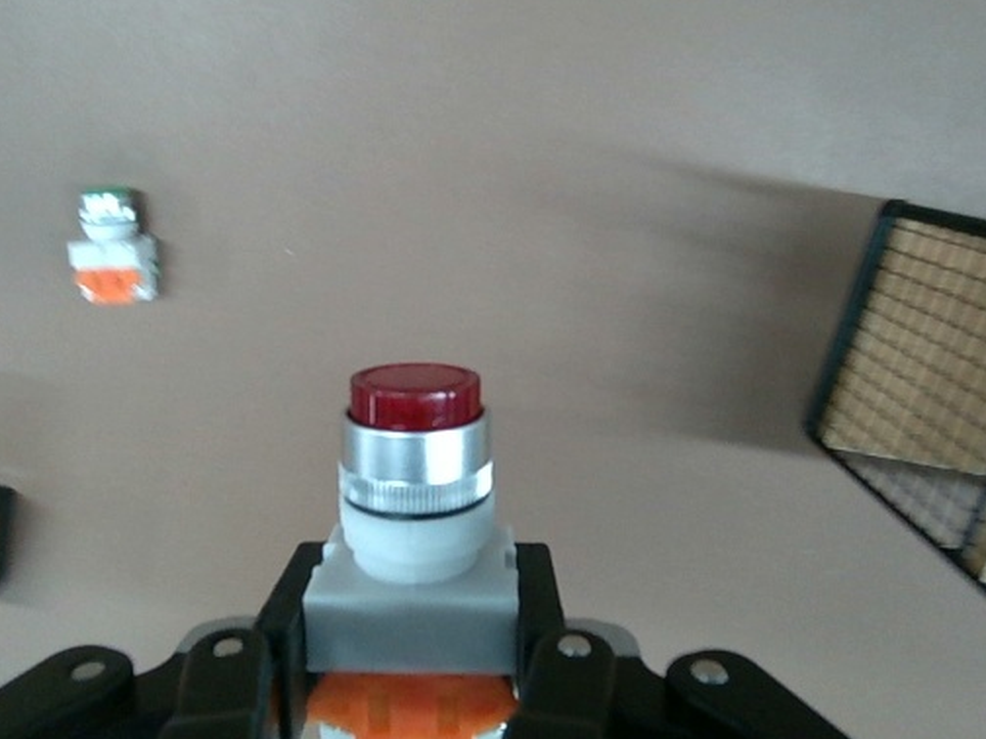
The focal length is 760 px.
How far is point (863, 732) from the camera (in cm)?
57.2
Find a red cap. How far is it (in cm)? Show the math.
Location: (403, 395)
Edges: (351, 397), (480, 397)
Size in pixels = 480 - 351 = 129 px
Actual size ~ 2.3 cm
Depth = focal length * actual size / size in pixels = 760 * 2.3 / 129 = 13.6 cm
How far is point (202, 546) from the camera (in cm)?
50.9
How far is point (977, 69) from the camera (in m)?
0.433
